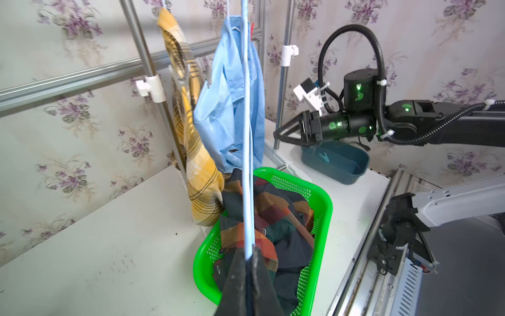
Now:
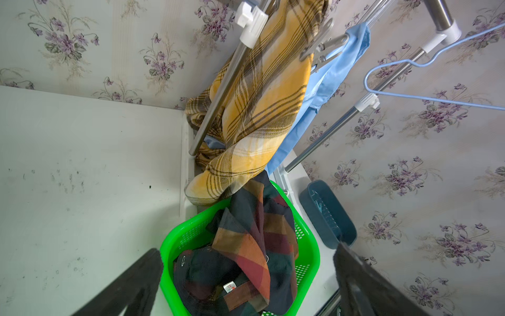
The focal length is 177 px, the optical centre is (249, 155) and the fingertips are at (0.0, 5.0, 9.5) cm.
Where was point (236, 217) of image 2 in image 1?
[229, 216]
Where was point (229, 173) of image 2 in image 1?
[198, 192]
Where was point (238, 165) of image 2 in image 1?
[196, 184]
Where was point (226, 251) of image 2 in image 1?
[229, 244]
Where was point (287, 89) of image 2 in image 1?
[185, 118]
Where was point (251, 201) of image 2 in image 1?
[237, 198]
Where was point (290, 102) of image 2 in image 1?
[188, 126]
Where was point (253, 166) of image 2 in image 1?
[207, 177]
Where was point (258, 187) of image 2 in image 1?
[236, 184]
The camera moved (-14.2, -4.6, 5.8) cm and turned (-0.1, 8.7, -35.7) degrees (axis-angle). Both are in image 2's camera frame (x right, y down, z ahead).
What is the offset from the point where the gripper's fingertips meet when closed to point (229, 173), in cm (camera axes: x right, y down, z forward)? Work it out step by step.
In image 1: (198, 192)
Lens distortion: small
Corrected for the turn = (198, 192) rotated by (0.1, -8.7, 35.7) degrees = (156, 147)
Disparity in x = 156 − 229 = -73 px
Pixels from centre = 156 − 249 = -93 px
Depth = (focal length × move right − pixels from centre × move ahead) ÷ disparity = (177 × (-14.2) − (-93) × 5.8) ÷ (-73) = (-2513.4 − (-539.4)) ÷ (-73) = -1974 ÷ (-73) = 27.0 cm
Right of the camera ≈ -3.1 cm
Down from the camera ≈ 2.5 cm
From the fingertips = (right, down, depth) − fingertips = (-3.1, 2.5, 27.0) − (0.0, 5.0, 9.5) = (-3.1, -2.5, 17.5) cm
Between the fingers? no
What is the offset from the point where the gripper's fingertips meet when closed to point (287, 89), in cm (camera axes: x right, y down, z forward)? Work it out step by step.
In image 1: (185, 118)
Lens distortion: small
Corrected for the turn = (185, 118) rotated by (0.1, -8.7, 35.7) degrees = (191, 75)
Disparity in x = 191 − 287 = -96 px
Pixels from centre = 191 − 249 = -58 px
Depth = (focal length × move right − pixels from centre × move ahead) ÷ disparity = (177 × (-14.2) − (-58) × 5.8) ÷ (-96) = (-2513.4 − (-336.4)) ÷ (-96) = -2177 ÷ (-96) = 22.7 cm
Right of the camera ≈ 4.9 cm
Down from the camera ≈ -7.9 cm
From the fingertips = (right, down, depth) − fingertips = (4.9, -7.9, 22.7) − (0.0, 5.0, 9.5) = (4.9, -12.9, 13.2) cm
Between the fingers? no
